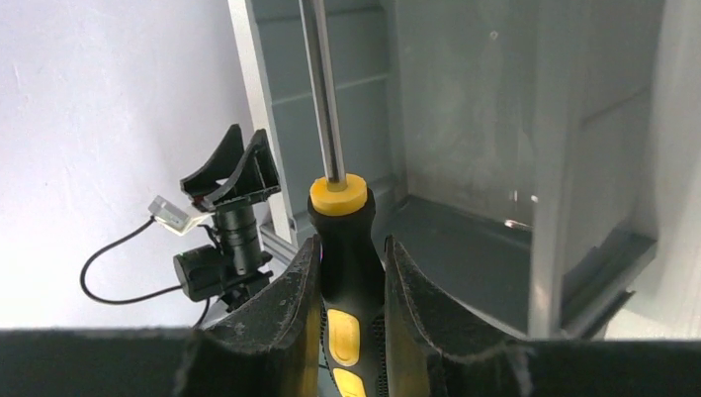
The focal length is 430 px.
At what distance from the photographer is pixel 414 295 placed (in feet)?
0.302

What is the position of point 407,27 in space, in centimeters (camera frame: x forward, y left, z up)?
(44.4, -6.1, 18.0)

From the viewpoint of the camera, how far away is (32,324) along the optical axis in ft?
2.431

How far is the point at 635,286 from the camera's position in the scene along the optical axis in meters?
0.352

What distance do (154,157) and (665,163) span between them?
0.774 meters

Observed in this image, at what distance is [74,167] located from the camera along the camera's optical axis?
0.720 m

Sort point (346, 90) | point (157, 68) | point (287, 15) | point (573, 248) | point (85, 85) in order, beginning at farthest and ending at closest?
point (157, 68) → point (85, 85) → point (346, 90) → point (287, 15) → point (573, 248)

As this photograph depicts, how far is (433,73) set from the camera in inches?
17.35

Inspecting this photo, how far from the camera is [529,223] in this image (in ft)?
1.352

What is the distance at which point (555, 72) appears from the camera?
0.184m

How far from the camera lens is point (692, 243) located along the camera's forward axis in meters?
0.307

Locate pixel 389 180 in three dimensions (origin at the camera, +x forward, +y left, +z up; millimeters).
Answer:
(520, -48, 22)

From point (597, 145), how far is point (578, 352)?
23.8 cm

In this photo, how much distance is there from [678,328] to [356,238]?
1.144 feet

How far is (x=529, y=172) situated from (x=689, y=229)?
0.129 m

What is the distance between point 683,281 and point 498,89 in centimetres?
21.5

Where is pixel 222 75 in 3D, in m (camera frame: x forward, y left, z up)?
(0.836, 0.249, 0.240)

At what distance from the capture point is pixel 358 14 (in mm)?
431

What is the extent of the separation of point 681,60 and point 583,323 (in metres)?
0.186

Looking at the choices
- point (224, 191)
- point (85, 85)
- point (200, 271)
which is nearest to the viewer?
point (224, 191)

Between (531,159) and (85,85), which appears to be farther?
(85,85)

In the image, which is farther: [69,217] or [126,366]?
[69,217]

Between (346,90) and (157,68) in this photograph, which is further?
(157,68)
